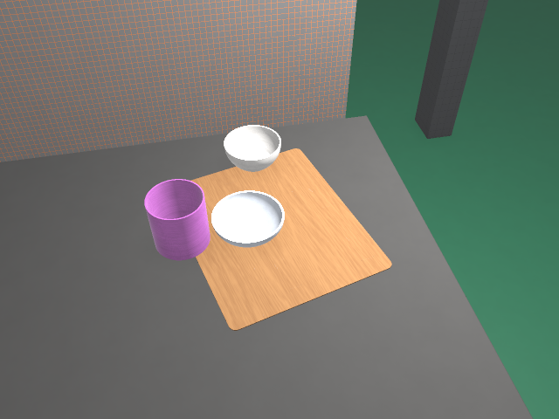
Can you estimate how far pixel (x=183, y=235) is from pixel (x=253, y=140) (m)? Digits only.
0.353
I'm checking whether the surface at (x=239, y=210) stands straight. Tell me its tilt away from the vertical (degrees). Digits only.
50
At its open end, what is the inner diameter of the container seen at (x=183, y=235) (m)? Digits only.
0.101
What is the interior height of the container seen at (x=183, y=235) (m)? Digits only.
0.105
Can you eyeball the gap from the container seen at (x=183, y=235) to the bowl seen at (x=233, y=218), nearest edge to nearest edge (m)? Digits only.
0.006
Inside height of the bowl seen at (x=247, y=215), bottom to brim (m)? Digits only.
0.038
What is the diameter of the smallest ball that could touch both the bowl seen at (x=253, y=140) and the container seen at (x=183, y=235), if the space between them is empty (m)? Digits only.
0.151
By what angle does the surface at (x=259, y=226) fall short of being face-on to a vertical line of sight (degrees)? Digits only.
0
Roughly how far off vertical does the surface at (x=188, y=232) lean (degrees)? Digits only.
0
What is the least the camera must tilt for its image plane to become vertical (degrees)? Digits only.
45
